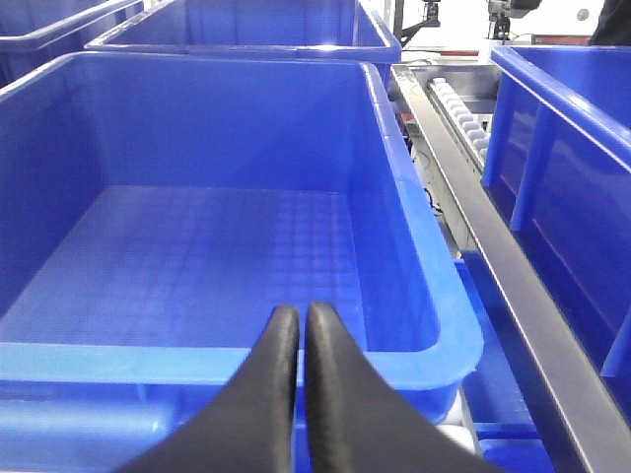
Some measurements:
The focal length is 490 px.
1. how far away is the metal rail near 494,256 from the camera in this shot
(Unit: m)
Approximately 0.411m.
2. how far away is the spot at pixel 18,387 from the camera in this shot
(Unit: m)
Approximately 0.169m.
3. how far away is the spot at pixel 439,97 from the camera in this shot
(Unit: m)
Approximately 0.980m.
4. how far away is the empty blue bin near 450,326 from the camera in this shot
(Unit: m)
Approximately 0.188m.
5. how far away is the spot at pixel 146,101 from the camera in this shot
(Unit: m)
Approximately 0.534m.
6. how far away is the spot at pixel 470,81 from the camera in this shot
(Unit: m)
Approximately 1.068m.
